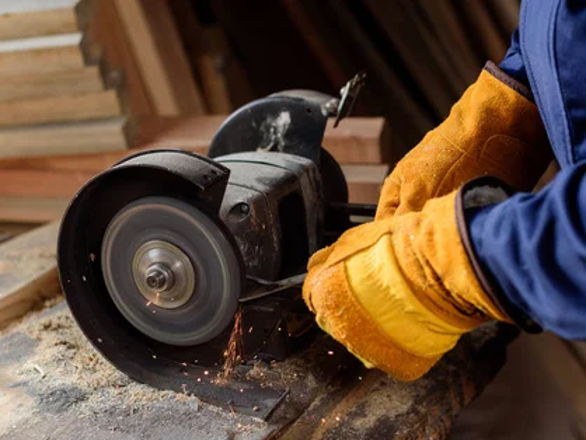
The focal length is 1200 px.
Input: Can I get the width of the yellow leather glove near (400, 289), in cm? Roughly is fine.
Output: About 14 centimeters across.
Input: Hey, how wide's the disc center hub near (163, 273), in cm? Roughly is fine.
Output: The disc center hub near (163, 273): about 7 centimeters.
Input: What is the distance between the camera and the angle grinder, in cm? Roughly is fine.
Output: 111 centimeters.
Input: What would a ruler say the angle grinder is, lengthwise, in cm? Roughly is fine.
Output: Looks like 36 centimeters.
Input: Depth to the yellow leather glove near (400, 289), please. Use cm. Roughly is fine.
Output: I'd say 103 centimeters.
